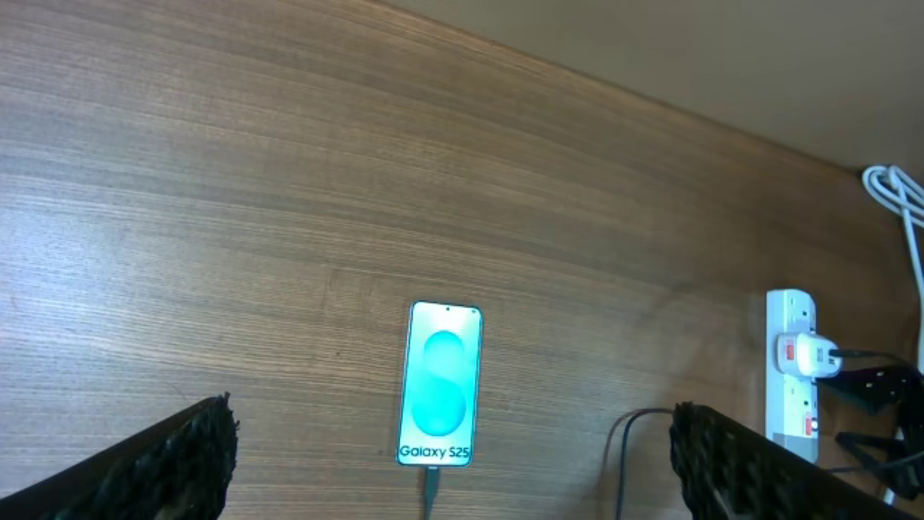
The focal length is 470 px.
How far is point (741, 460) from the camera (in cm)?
7.6
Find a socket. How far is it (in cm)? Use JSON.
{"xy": [790, 304], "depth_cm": 56.9}
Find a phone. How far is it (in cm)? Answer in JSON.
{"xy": [443, 327], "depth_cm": 44.1}
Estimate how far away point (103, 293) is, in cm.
36.5
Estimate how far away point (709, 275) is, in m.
0.569
